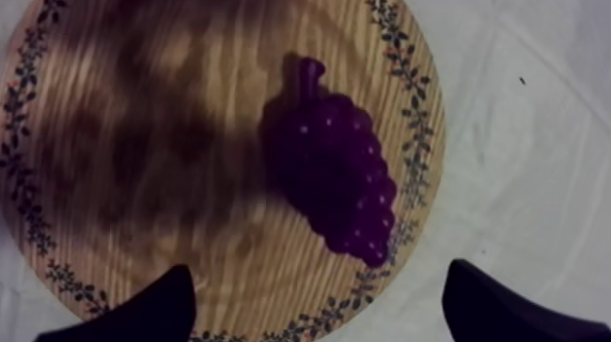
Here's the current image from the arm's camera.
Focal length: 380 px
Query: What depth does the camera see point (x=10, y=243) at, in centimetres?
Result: Somewhere near 21.7 centimetres.
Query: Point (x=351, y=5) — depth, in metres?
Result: Around 0.243 metres.
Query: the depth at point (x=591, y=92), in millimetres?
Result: Maybe 317 millimetres.
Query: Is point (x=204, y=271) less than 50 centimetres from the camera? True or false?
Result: True.
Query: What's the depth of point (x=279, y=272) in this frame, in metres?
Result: 0.267 metres from the camera.
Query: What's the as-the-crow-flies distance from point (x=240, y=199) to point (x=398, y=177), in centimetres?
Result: Roughly 11.5 centimetres in a straight line.
